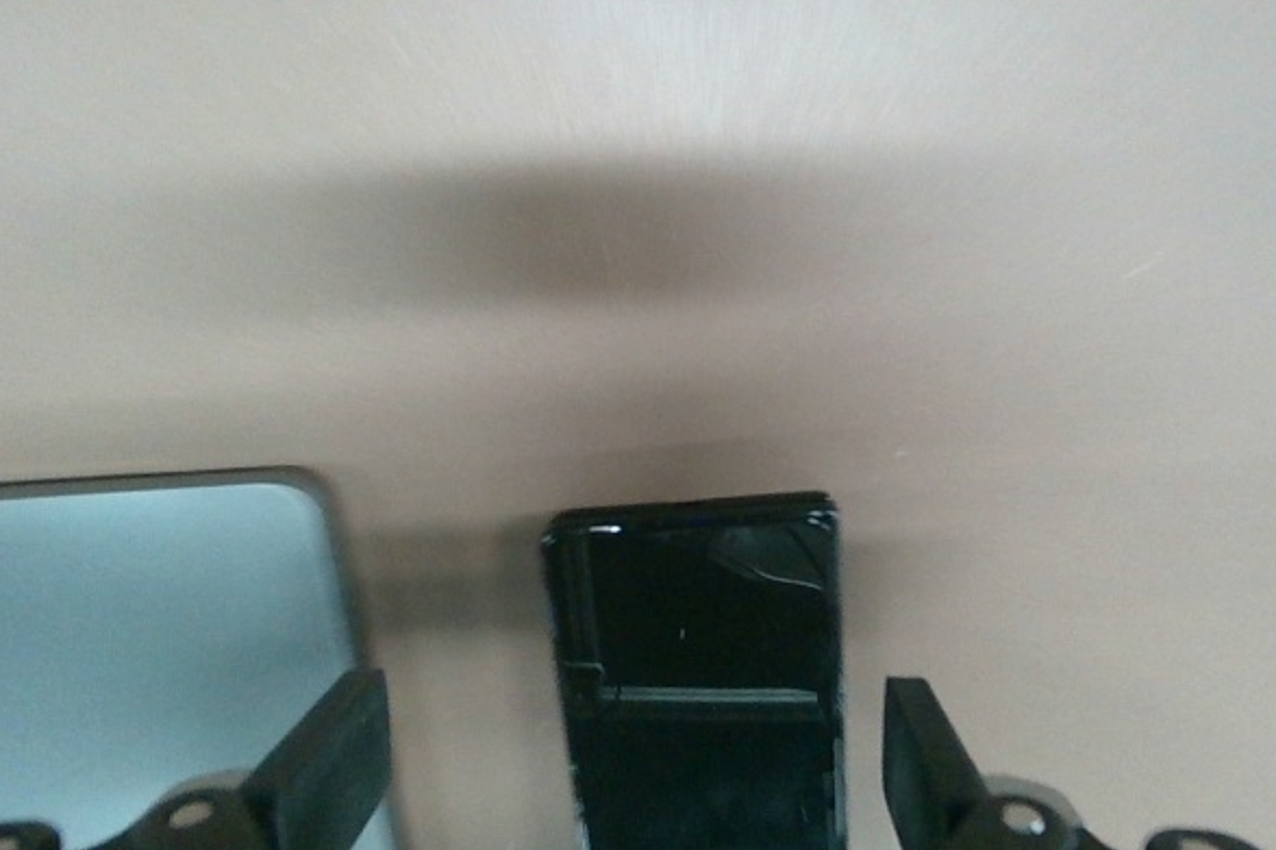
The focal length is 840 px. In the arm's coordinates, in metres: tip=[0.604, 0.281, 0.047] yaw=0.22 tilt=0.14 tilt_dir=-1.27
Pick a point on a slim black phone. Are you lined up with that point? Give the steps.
Slim black phone: at (692, 609)
Where the gripper would land: (652, 596)
Gap right in the picture ≈ 0.011 m
Gap up in the picture ≈ -0.003 m
Picture right, in the arm's axes = (cos(yaw), sin(yaw)) = (cos(0.22), sin(0.22)) = (0.976, 0.218)
Picture up, in the arm's axes = (-sin(yaw), cos(yaw)) = (-0.218, 0.976)
Move = gap right · picture right + gap up · picture up = 0.011 · (0.976, 0.218) + (-0.003) · (-0.218, 0.976) = (0.011, -0.001) m
New position = tip + move = (0.604, 0.281) + (0.011, -0.001) = (0.615, 0.280) m
Length of the move = √(0.011² + (-0.001)²) = 0.011 m
Lined up (within 0.02 m)? 0.011 < 0.02, so yes
